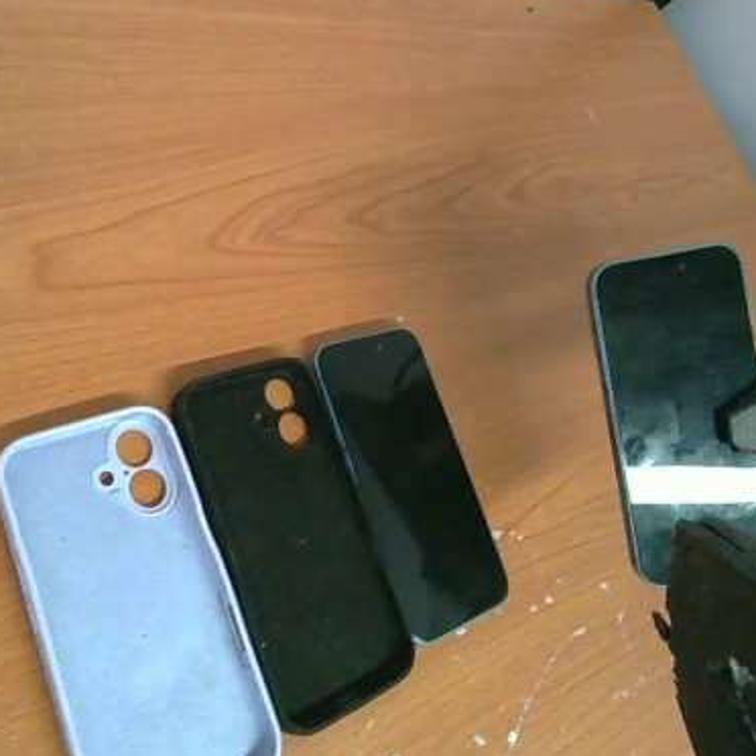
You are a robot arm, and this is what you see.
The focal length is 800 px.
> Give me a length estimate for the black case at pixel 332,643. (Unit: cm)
15.2 centimeters
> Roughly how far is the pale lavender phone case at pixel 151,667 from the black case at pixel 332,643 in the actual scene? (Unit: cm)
8.2 centimeters
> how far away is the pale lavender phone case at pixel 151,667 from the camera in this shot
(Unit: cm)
30.1 centimeters
